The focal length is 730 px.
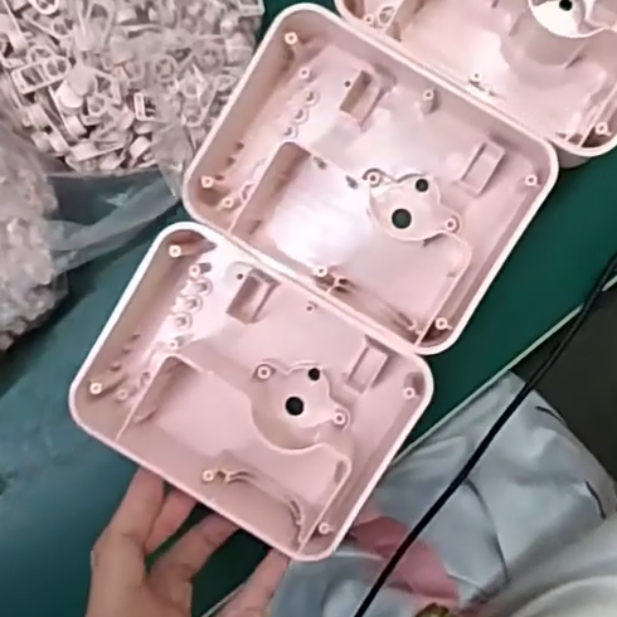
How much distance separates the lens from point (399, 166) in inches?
12.65

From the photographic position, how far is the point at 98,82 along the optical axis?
30.4cm

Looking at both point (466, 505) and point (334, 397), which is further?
point (466, 505)

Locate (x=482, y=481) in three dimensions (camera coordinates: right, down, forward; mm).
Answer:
(107, 105, 441)

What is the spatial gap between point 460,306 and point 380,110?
0.096 m

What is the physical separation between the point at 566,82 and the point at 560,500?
0.828 ft

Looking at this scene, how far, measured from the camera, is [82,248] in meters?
0.321

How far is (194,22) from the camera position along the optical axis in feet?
1.029

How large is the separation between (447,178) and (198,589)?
0.205 metres

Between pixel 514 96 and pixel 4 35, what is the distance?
0.218 meters

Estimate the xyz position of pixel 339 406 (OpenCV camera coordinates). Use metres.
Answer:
(0.015, 0.043, 0.329)

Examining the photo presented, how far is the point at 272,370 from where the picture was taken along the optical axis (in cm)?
32.8

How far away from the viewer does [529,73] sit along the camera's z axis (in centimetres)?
31.0

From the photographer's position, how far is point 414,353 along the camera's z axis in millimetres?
291

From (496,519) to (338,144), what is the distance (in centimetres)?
24.0

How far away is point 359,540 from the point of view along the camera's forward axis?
0.427 meters

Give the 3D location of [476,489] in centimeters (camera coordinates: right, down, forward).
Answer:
(10.3, 10.9, 44.1)

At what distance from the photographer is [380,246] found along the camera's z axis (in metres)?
0.327

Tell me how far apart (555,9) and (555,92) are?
0.035 metres
